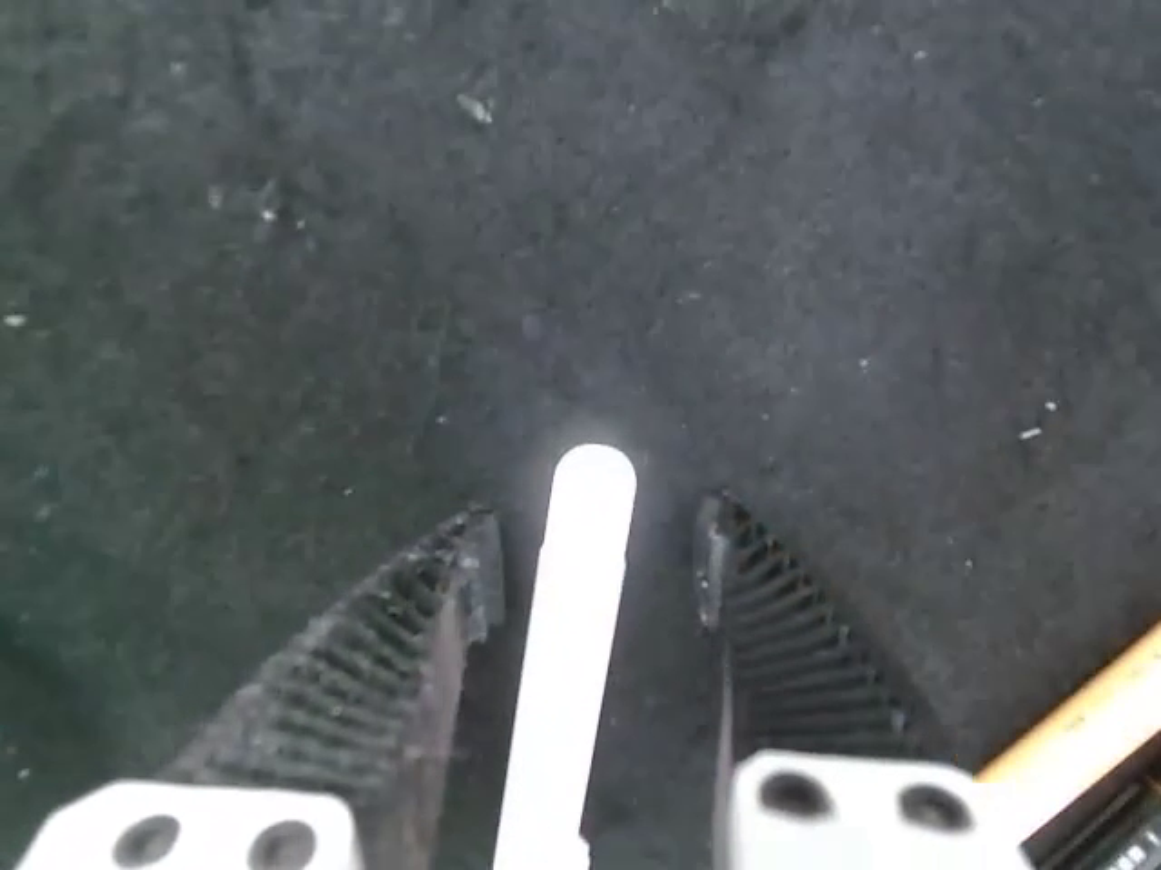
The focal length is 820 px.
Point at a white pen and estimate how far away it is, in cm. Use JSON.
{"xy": [577, 618], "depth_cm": 12.7}
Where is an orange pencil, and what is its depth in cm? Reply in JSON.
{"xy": [1071, 727], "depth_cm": 13.3}
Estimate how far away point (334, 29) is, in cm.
10.7
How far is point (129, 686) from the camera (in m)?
0.128
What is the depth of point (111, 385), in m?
0.116
